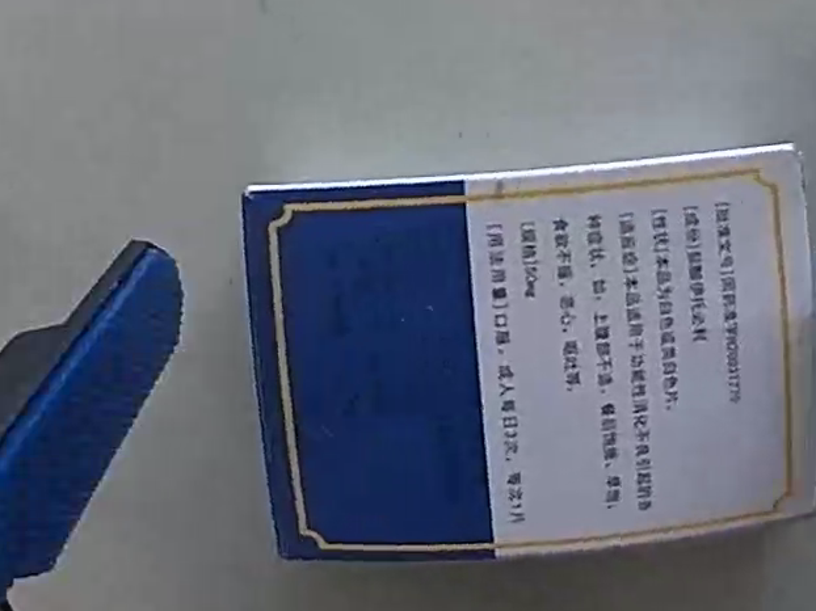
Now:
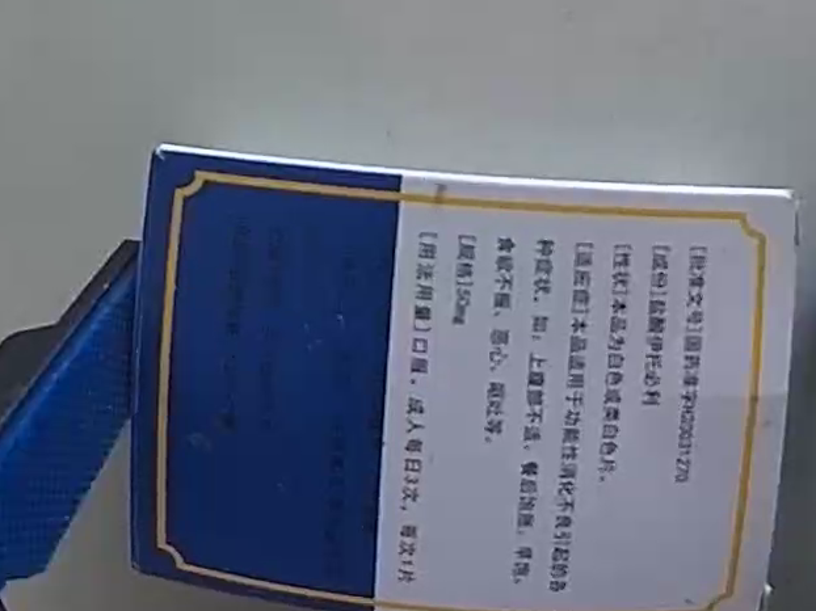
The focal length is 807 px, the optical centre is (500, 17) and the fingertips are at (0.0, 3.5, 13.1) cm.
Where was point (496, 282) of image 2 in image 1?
[557, 257]
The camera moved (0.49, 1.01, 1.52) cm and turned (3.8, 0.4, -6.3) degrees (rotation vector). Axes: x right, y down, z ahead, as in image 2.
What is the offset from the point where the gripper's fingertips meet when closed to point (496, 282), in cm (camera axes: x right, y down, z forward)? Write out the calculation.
Same point in image 1: (557, 257)
Lens distortion: small
With the camera's turn undone = (557, 257) rotated by (-3.8, -0.4, 6.3) degrees = (522, 321)
Shift in y = 321 − 282 = 39 px
Pixels from centre = 321 − 17 = 304 px
Depth = (focal length × move down − pixels from centre × move ahead) ÷ shift = (807 × 1.01 − 304 × 1.52) ÷ 39 = (815.07 − 462.08) ÷ 39 = 352.99 ÷ 39 = 9.1 cm
Right of the camera = (x − centre x) × depth ÷ focal length = (496 − 500) × 9.1 ÷ 807 = 0.0 cm
Down from the camera = (y − centre y) × depth ÷ focal length = (282 − 17) × 9.1 ÷ 807 = 3.0 cm
Offset = (right, down, depth) − fingertips = (0.0, 3.0, 9.1) − (0.0, 3.5, 13.1) = (0.0, -0.5, -4.0) cm
Between the fingers? maybe
